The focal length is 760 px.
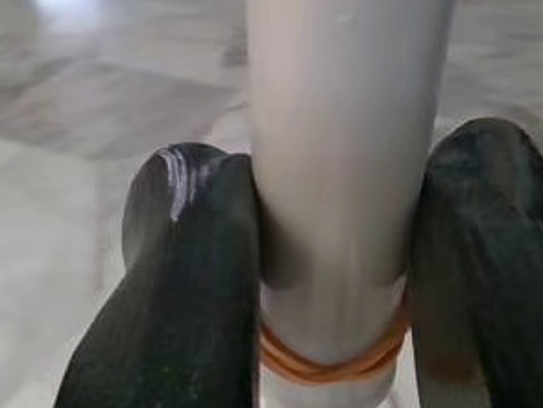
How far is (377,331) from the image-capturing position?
10.4 cm

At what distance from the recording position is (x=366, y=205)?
0.085 metres

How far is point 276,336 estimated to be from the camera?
10.2cm

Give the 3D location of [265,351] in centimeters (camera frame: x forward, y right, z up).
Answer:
(10.4, -0.1, -2.0)

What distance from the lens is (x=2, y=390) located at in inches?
39.40

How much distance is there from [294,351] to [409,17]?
0.051m

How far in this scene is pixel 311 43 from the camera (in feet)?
0.232

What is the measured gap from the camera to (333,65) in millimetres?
72

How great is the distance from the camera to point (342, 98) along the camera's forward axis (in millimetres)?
74

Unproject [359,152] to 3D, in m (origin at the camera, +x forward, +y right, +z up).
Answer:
(0.079, 0.009, 0.006)

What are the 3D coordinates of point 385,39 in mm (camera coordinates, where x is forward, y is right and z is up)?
(70, 11, 16)

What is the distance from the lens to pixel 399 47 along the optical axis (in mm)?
71

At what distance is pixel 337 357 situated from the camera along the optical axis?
0.345ft
